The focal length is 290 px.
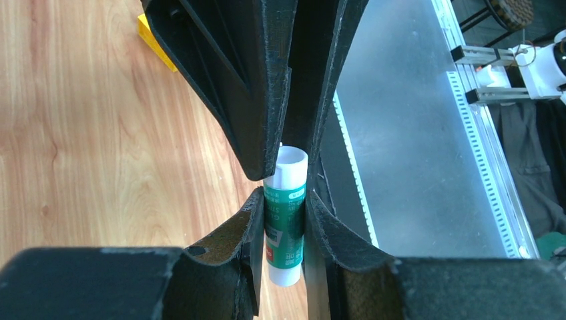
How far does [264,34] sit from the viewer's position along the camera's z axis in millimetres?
83

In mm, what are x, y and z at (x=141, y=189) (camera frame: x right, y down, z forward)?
(-163, 29, 319)

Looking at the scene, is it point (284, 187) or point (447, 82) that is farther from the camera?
point (447, 82)

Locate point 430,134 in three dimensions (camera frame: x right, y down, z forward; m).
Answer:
(0.283, -0.057, 0.572)

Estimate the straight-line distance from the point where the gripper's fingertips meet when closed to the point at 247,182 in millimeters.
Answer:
234

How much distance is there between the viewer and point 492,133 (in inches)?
26.90

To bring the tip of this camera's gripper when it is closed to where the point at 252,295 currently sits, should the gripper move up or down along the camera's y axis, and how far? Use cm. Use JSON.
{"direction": "down", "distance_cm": 2.3}

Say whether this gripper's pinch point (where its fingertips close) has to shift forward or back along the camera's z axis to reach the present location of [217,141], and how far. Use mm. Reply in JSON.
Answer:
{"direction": "forward", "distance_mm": 222}

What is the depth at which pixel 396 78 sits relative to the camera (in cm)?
56.5

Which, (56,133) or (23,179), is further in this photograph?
(56,133)

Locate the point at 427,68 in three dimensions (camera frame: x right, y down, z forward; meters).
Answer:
(0.302, -0.205, 0.621)

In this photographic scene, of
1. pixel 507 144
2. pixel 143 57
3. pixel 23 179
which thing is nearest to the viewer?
pixel 23 179

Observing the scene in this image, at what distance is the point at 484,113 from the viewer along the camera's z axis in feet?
2.254

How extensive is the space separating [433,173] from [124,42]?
0.544 m

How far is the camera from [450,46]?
0.688 meters

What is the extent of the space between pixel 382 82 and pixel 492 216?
374 millimetres

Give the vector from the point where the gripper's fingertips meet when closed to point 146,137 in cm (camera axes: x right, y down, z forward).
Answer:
(-16.4, -4.7, 18.5)

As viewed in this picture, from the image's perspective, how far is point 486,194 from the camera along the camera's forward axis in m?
0.612

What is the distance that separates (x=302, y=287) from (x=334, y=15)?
0.352 m

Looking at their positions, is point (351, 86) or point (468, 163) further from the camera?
point (468, 163)

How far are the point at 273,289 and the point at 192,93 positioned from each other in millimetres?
271

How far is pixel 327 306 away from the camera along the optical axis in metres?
0.070

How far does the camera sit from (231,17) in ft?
0.313

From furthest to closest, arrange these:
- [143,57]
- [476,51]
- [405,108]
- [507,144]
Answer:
1. [507,144]
2. [476,51]
3. [405,108]
4. [143,57]

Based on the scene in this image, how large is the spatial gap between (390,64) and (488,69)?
1.098 ft

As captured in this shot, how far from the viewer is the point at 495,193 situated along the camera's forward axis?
629 mm

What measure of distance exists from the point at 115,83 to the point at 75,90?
40 millimetres
